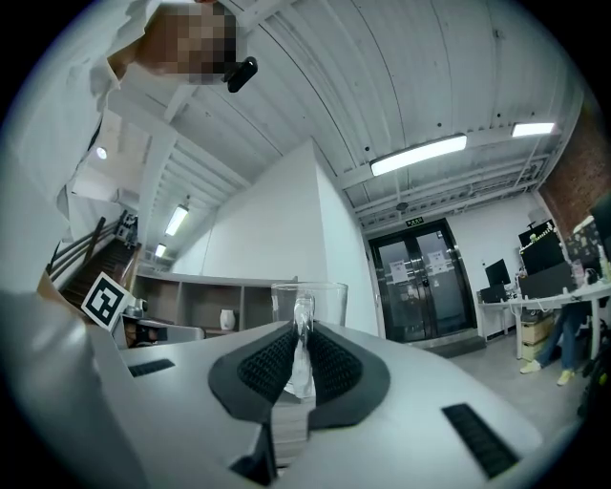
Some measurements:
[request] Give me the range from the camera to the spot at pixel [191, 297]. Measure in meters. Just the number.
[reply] 0.61
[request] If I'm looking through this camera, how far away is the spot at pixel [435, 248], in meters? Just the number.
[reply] 2.46
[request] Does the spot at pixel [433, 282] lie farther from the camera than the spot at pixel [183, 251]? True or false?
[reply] false
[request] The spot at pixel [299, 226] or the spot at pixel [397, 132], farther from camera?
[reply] spot at pixel [397, 132]
